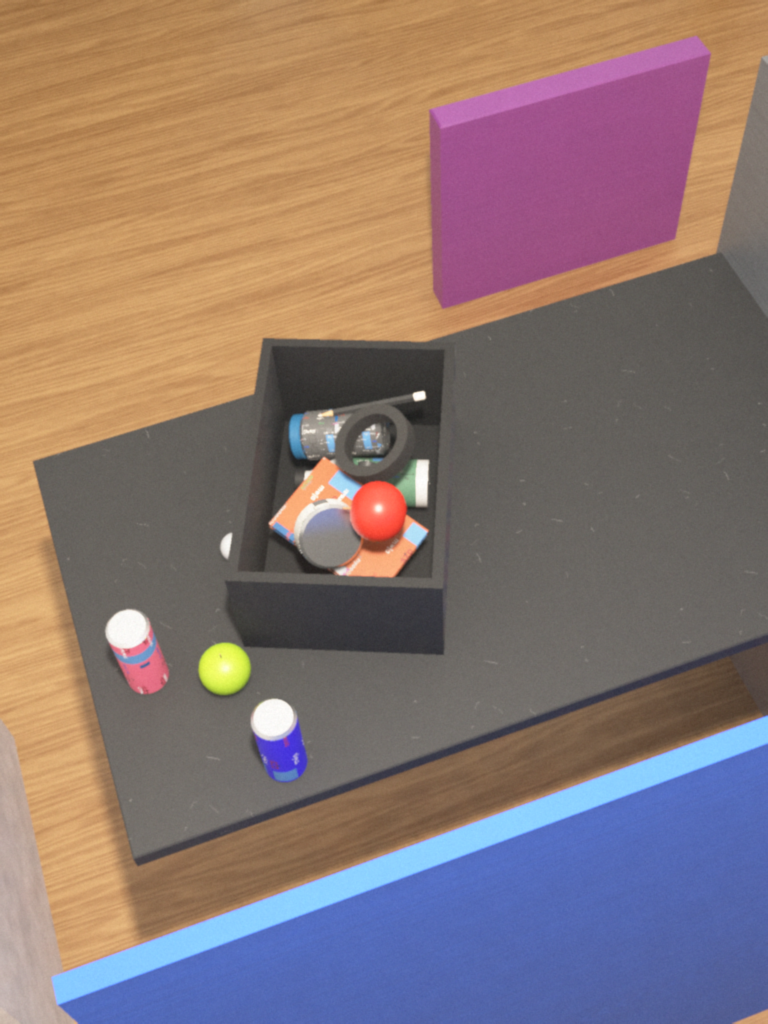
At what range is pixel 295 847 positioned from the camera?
2.36 metres

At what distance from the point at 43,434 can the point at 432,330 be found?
36.16 inches

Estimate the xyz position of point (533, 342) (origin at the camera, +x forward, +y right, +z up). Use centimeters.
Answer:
(195.0, 22.4, 25.4)

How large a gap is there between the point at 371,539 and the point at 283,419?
1.123ft

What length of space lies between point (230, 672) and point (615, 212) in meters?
1.80

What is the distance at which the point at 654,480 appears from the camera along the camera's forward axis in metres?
1.80

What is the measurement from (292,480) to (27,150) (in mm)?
2025

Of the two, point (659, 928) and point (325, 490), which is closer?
point (659, 928)

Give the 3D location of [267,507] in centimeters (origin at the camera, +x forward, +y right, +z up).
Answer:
(175.5, -15.7, 0.6)

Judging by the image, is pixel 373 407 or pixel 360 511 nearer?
pixel 360 511

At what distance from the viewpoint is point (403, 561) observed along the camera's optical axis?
1676 mm

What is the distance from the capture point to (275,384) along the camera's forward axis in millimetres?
1789

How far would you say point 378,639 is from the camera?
1.65m

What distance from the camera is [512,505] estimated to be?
1790 millimetres

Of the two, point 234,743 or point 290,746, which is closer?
point 290,746

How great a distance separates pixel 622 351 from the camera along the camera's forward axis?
1.93m

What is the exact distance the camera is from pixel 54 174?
11.101 ft
